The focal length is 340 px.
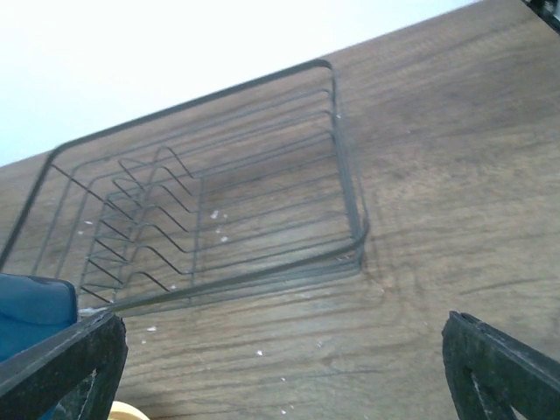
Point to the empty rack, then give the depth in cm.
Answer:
[219,210], 47.1 cm

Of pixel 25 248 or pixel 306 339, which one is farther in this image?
pixel 25 248

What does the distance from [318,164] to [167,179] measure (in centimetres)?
24.6

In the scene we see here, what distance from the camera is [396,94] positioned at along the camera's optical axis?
0.484 metres

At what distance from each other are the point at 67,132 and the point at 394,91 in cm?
63.3

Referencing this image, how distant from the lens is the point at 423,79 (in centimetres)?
48.3

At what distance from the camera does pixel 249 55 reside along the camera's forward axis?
586 millimetres

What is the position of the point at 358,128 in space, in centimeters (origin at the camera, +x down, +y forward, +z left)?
(-11.3, 47.2, -11.1)

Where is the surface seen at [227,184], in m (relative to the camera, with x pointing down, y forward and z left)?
(-0.037, 0.494, 0.073)

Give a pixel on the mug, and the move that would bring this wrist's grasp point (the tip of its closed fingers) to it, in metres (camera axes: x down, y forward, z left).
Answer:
[30,311], offset (0.014, 0.067, 0.121)

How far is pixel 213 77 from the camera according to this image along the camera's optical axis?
61.6cm

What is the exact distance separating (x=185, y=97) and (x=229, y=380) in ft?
1.662

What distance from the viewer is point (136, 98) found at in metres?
0.640

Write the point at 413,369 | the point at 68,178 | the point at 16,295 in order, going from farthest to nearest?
the point at 68,178 → the point at 413,369 → the point at 16,295

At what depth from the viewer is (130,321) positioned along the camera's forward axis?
417 mm

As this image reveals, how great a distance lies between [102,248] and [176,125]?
252 mm

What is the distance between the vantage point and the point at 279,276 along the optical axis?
1.267ft

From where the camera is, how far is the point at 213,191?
49.6cm

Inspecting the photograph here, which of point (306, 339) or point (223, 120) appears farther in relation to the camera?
point (223, 120)
